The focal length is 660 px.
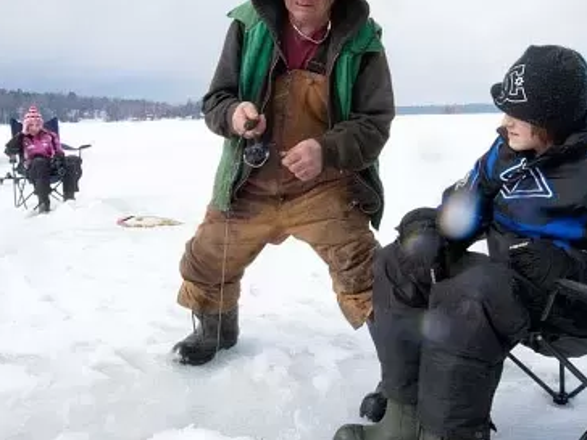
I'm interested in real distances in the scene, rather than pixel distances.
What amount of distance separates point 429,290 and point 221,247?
4.27 ft

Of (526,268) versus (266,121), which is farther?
(266,121)

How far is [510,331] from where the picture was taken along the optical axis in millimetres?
1870

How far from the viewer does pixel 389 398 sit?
231 cm

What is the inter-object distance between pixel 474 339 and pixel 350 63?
156 centimetres

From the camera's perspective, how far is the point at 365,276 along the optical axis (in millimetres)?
3087

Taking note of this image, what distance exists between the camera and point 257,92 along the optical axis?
3074 mm

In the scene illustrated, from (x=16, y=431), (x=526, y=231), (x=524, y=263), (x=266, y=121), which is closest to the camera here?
(x=524, y=263)

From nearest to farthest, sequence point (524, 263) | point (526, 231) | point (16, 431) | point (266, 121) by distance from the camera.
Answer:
point (524, 263), point (526, 231), point (16, 431), point (266, 121)

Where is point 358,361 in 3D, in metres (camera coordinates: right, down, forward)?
(0.34, 0.71, 3.32)

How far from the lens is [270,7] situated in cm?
305

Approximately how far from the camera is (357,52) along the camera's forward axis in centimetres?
297

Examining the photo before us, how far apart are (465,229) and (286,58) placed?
1.26m

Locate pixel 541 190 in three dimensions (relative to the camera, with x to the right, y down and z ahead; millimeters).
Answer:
(829, -97, 2134)

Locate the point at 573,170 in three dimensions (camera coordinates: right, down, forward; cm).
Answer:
(91, -16, 206)

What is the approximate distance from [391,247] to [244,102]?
1.08 m

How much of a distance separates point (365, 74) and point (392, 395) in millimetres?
1492

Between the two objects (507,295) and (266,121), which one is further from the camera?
(266,121)

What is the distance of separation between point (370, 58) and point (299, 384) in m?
1.54

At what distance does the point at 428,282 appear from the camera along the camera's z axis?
2183 millimetres

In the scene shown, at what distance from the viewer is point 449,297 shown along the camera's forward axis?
1.96m

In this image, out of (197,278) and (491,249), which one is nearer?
(491,249)

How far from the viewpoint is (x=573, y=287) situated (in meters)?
1.76
